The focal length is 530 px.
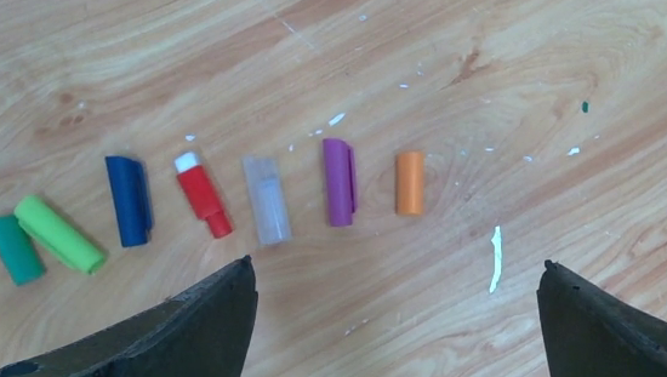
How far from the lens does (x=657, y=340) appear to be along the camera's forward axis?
8.4 cm

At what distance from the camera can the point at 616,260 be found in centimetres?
25.8

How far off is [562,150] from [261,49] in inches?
6.38

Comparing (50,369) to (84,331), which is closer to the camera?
(50,369)

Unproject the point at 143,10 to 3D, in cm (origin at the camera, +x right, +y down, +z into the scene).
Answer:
(-9.0, -8.5, 26.9)

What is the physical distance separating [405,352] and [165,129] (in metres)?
0.157

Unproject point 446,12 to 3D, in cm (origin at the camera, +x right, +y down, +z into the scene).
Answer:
(5.9, -9.2, 27.2)

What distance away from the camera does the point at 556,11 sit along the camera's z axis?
0.896 feet

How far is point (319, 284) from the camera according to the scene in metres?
0.255

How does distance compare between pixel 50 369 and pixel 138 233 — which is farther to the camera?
pixel 138 233

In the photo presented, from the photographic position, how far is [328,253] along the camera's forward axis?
0.257 metres

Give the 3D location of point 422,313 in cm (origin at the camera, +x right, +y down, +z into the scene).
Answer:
(4.4, 6.2, 25.4)

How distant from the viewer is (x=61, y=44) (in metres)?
0.266

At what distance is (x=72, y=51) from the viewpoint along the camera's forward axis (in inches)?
10.46

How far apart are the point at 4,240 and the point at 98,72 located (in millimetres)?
86

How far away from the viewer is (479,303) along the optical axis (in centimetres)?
25.5

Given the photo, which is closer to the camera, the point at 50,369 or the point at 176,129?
the point at 50,369

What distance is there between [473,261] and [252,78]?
0.466 feet

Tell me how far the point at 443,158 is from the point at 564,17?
0.341ft

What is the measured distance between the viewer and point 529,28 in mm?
272

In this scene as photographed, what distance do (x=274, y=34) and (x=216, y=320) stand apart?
18.4 cm
